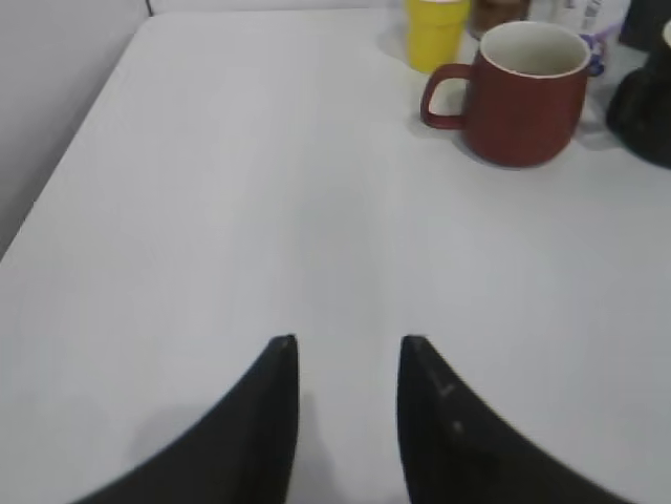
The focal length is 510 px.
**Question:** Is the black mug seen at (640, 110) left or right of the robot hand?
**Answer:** right

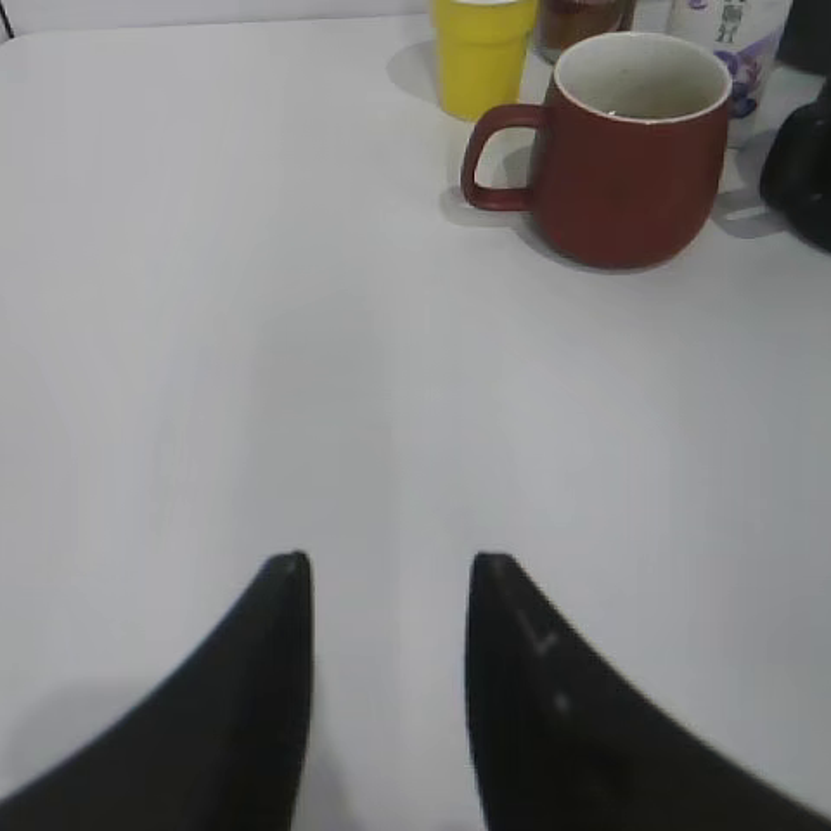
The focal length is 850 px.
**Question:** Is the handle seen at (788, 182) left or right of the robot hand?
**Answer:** right

